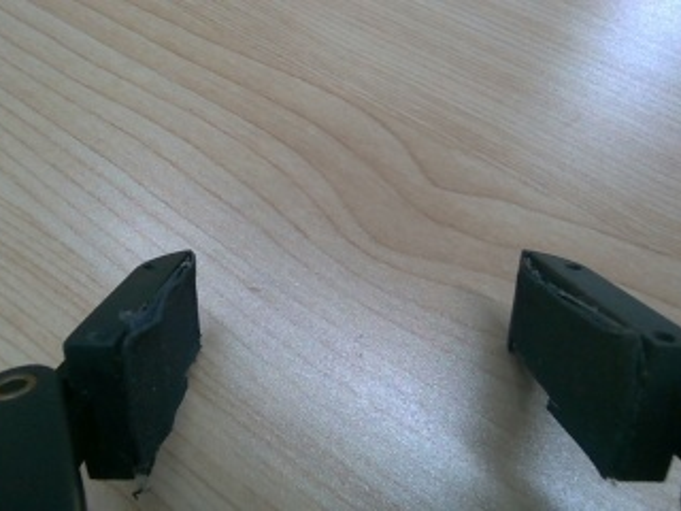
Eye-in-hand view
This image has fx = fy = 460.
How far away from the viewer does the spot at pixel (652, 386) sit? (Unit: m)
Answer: about 0.06 metres
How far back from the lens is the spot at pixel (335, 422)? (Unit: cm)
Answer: about 10 centimetres
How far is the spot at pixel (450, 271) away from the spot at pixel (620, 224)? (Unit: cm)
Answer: about 5 centimetres
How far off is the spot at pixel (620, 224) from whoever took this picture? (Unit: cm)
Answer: about 13 centimetres
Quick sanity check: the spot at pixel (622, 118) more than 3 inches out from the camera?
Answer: yes
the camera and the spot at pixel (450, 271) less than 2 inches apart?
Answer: no
